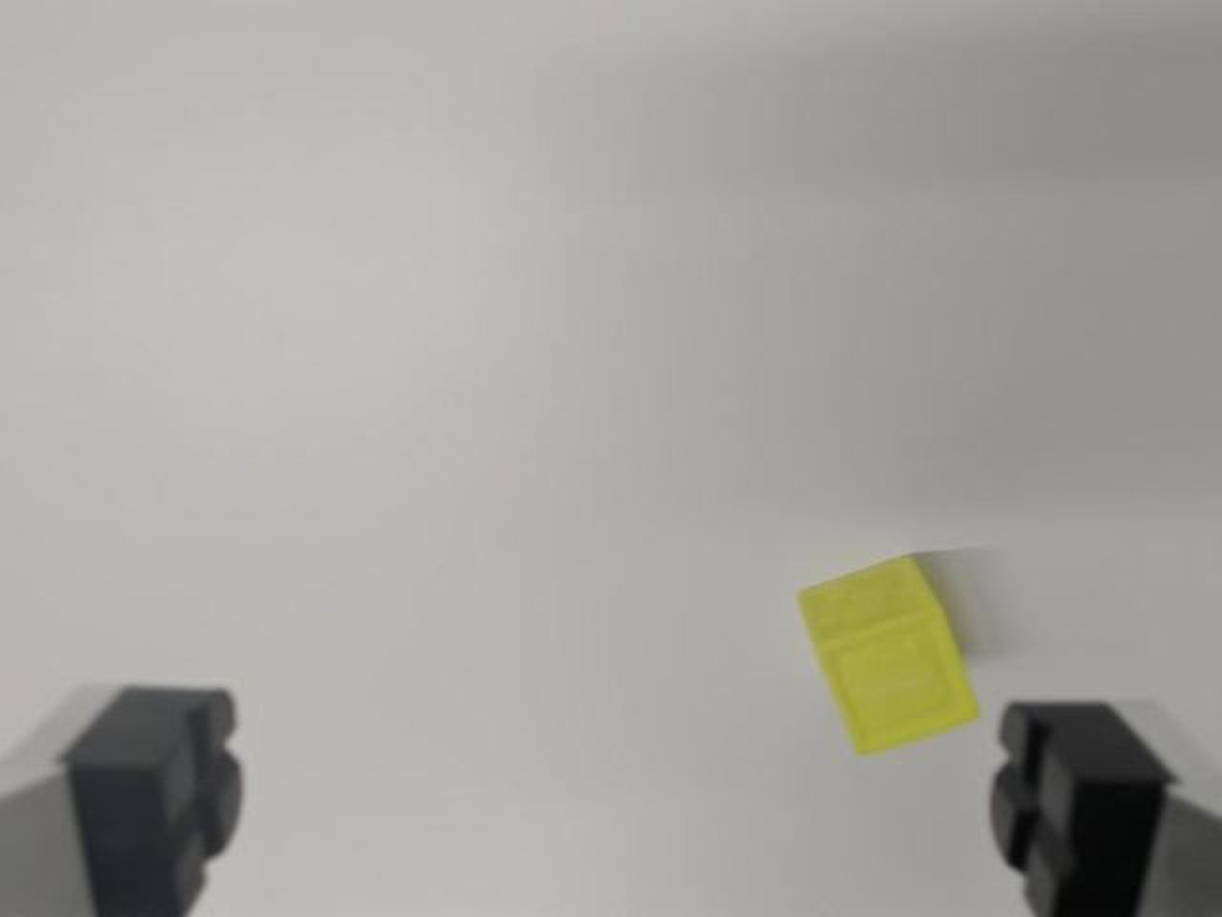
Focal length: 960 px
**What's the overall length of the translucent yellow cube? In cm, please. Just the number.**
7.4

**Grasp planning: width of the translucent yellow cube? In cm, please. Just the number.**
5.3

